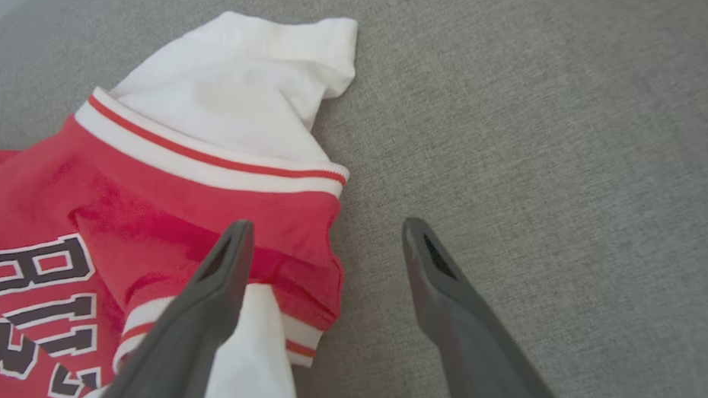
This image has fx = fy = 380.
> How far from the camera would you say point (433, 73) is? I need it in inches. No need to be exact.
approximately 7 in
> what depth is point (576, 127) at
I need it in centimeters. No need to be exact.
approximately 15 cm
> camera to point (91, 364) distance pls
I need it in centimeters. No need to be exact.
approximately 15 cm
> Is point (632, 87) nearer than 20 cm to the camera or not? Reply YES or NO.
YES
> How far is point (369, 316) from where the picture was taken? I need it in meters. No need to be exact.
approximately 0.15 m
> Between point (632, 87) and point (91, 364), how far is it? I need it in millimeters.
approximately 253 mm
